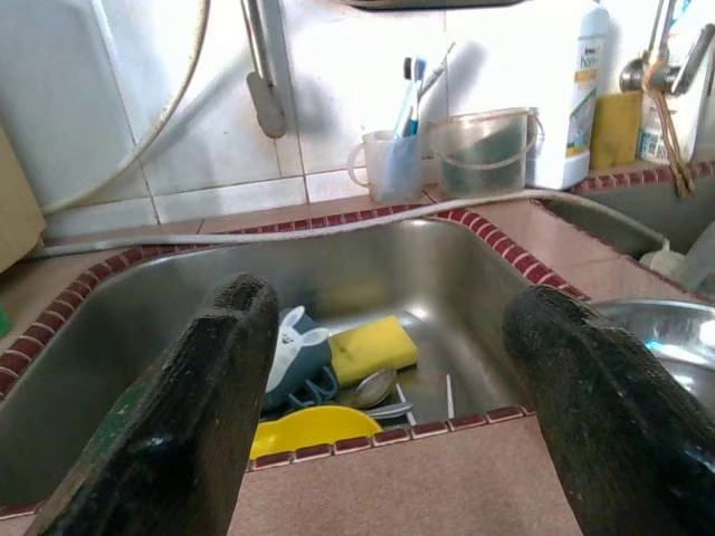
The estimated depth of the spoon at pixel <373, 389> from the camera is 47.5cm.
The estimated depth of pixel <686, 340> from the camera is 24.3cm.
The estimated depth of pixel <118, 58> from the camera is 48.9cm.
The estimated depth of pixel <237, 298> from the camera is 8.7cm.
The estimated depth of pixel <57, 112> from the camera is 49.8cm.
The estimated depth of pixel <417, 427> from the camera is 23.0cm.
